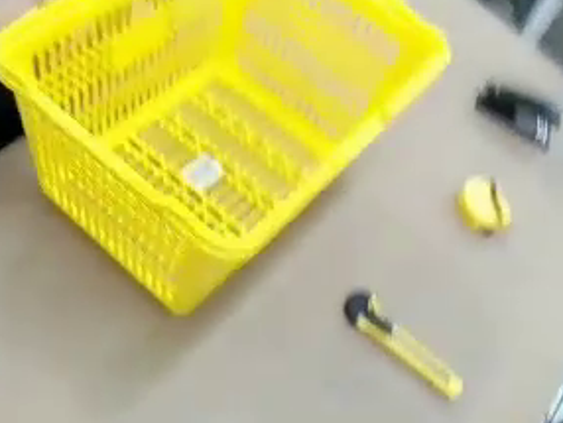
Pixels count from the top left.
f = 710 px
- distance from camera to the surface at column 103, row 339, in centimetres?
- 60.4 centimetres.
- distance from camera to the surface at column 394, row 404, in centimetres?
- 65.9 centimetres.
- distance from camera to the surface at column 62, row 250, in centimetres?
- 63.8 centimetres.
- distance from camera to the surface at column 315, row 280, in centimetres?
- 70.8 centimetres.
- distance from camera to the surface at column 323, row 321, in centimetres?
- 68.4 centimetres.
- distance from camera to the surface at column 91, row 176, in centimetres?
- 51.7 centimetres.
